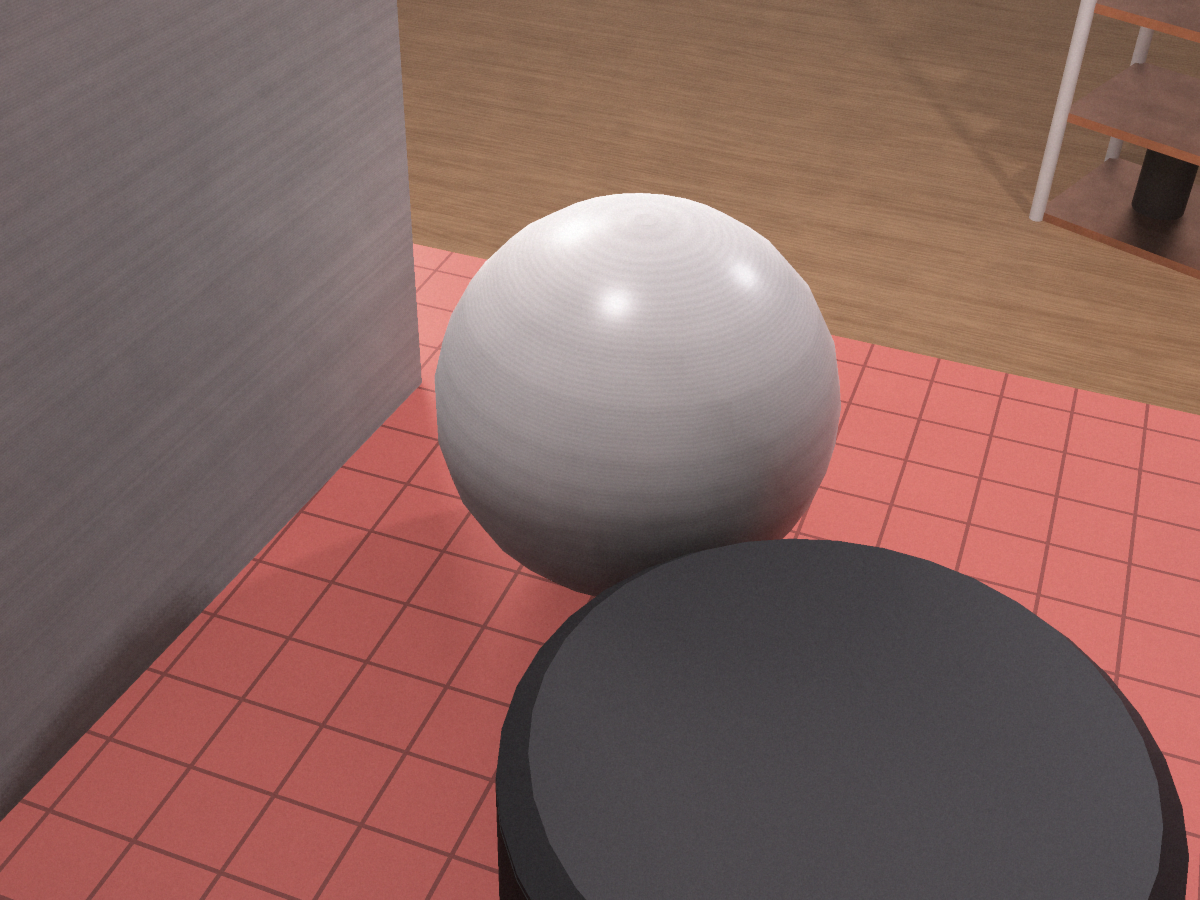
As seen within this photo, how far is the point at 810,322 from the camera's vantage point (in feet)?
0.709

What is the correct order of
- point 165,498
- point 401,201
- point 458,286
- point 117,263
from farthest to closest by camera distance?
1. point 458,286
2. point 401,201
3. point 165,498
4. point 117,263

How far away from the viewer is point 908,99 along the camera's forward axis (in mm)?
2277

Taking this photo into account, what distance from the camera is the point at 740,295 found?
20.7cm

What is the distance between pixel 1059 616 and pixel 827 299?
1578 millimetres

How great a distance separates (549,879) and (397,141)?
14.6cm

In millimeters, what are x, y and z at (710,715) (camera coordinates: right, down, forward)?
(14, 34, 178)

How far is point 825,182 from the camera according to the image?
2043 millimetres

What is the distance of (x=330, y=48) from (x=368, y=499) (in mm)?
82

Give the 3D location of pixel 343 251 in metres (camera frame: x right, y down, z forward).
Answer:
(-0.045, -0.035, 0.249)

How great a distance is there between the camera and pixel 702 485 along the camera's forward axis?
20.4cm

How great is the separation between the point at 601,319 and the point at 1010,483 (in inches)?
4.25

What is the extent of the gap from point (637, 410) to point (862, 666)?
0.047m

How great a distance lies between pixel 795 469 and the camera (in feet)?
0.698

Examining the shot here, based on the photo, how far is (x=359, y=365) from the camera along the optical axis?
26.6cm

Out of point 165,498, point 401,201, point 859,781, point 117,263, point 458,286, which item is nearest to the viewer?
point 859,781

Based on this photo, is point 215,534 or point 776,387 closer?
point 776,387

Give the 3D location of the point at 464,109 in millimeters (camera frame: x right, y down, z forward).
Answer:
(-213, -534, 2206)

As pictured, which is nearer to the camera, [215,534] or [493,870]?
[493,870]

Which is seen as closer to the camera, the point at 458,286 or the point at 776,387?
the point at 776,387

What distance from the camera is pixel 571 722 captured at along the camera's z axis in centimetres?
17.6

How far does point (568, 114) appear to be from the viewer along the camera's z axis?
2201mm

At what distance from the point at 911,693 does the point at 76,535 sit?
11.9 cm
